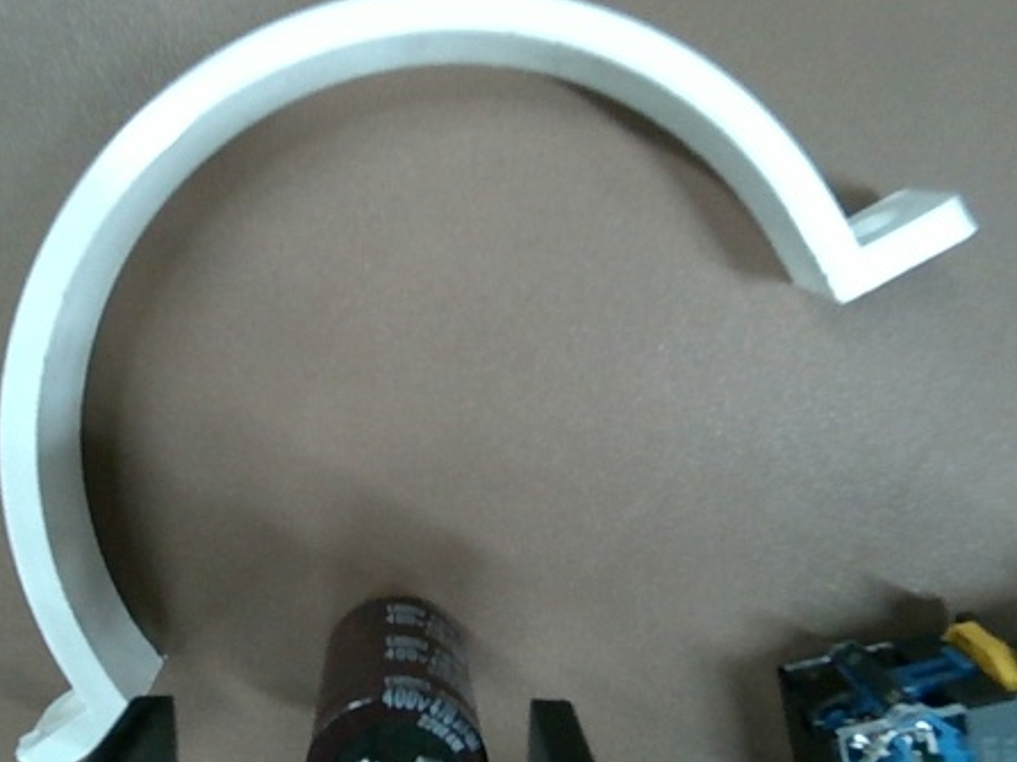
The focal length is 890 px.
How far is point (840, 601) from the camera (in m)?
0.184
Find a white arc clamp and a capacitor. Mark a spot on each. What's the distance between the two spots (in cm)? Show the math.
White arc clamp: pixel (349, 39), depth ≈ 14.0 cm
Capacitor: pixel (394, 756), depth ≈ 13.3 cm
Gap across the image ≈ 11.2 cm
Depth gap = 14.0 - 13.3 = 0.7 cm
Total distance = √(gap across the image² + depth gap²) = √(11.2² + 0.7²) = 11.2 cm
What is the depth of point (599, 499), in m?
0.179
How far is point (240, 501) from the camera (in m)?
0.178
